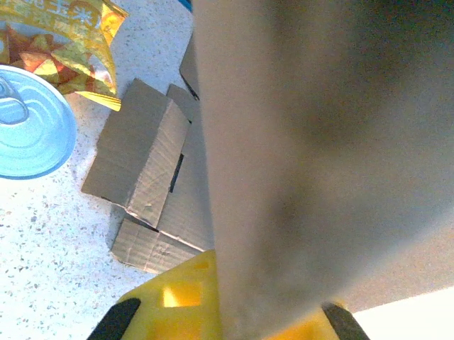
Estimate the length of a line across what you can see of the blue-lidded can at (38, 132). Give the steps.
Actual size ≈ 7.0 cm
Edge pixels: (38, 76), (38, 177)
Size in the image = 177 − 76 = 101 px
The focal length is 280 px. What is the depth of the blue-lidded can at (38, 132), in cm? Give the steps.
Distance from the camera = focal length × actual size ÷ size in the image = 280 × 7.0 ÷ 101 = 19.4 cm
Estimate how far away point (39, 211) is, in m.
0.235
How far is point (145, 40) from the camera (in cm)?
36.8
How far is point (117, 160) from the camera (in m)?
0.297
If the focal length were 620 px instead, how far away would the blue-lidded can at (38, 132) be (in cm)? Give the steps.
Distance from the camera = focal length × actual size ÷ size in the image = 620 × 7.0 ÷ 101 = 43.0 cm
